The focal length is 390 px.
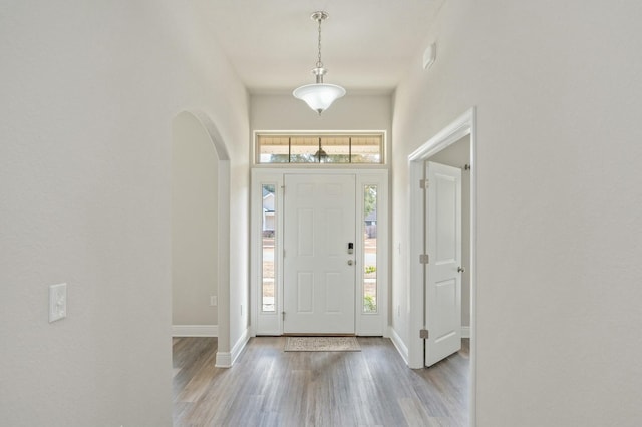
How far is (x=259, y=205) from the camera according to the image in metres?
4.77

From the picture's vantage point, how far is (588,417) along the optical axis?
4.12ft

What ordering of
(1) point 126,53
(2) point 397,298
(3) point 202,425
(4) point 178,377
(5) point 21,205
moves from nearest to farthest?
(5) point 21,205, (1) point 126,53, (3) point 202,425, (4) point 178,377, (2) point 397,298

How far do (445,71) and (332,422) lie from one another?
8.33 feet

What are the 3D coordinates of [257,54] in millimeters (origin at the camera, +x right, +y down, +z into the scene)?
(-584, -1459, 3588)

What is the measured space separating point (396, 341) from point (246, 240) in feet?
6.76

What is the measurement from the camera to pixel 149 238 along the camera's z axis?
204 centimetres

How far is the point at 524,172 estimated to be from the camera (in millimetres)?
1642

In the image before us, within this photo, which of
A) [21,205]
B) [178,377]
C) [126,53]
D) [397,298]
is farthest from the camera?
[397,298]

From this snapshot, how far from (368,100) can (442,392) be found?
3.32 metres

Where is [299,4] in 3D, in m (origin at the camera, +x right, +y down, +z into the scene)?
(-0.15, -1.46, 2.73)

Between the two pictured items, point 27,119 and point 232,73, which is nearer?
point 27,119

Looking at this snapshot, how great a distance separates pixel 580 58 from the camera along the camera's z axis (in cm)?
128

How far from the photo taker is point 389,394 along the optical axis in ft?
10.3

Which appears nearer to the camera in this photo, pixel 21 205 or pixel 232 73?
pixel 21 205

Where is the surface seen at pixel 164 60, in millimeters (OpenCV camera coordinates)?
(-885, -863, 2205)

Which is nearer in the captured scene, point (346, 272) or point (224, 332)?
point (224, 332)

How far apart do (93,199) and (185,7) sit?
1.66 metres

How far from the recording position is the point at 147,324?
201 centimetres

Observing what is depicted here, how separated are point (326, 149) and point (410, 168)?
1.45m

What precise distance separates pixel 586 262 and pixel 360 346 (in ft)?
11.2

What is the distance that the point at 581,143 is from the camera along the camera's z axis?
1277 millimetres

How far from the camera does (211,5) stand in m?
2.72
